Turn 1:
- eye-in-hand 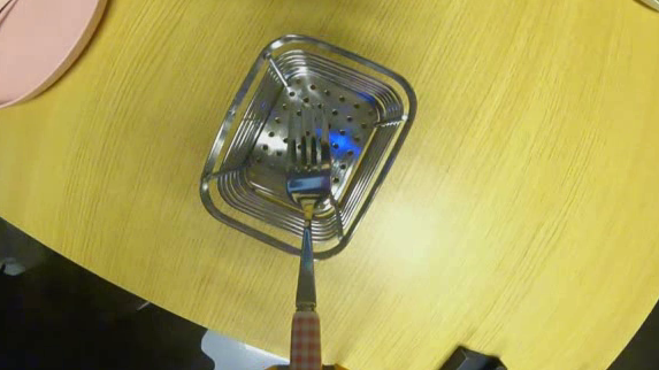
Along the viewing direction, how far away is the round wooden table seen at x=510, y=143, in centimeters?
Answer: 26.4
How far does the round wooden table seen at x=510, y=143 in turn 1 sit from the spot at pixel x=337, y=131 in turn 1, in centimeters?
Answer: 13.2
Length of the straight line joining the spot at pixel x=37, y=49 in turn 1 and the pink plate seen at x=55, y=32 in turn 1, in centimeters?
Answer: 2.7
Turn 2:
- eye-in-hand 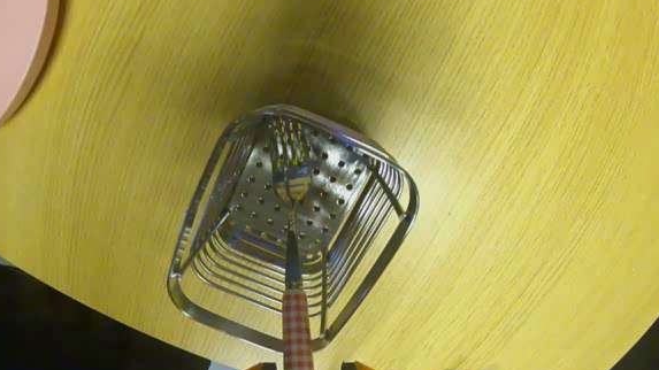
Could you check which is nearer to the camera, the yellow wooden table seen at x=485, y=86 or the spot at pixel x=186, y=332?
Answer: yellow wooden table seen at x=485, y=86
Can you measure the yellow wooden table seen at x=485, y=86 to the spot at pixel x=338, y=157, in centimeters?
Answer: 10.7
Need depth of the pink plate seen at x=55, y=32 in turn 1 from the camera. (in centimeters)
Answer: 24.7
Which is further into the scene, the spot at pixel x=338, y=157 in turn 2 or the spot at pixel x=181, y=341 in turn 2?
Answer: spot at pixel x=181, y=341 in turn 2
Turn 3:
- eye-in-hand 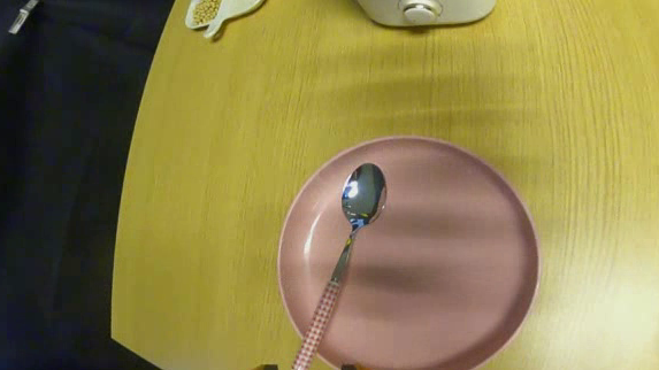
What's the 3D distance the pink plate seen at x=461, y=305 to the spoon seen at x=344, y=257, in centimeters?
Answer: 10.6
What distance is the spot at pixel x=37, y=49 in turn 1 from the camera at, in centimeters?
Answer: 24.9
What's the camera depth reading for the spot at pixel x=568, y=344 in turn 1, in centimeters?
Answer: 28.8
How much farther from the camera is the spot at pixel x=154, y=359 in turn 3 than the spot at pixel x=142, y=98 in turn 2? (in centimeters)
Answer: 20.0
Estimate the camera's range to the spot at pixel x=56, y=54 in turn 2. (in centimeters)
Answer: 20.9
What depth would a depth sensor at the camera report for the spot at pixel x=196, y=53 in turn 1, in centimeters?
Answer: 25.7
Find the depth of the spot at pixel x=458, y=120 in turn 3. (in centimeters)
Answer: 29.6
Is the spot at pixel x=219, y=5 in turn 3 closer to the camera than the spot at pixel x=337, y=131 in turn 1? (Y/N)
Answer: N.
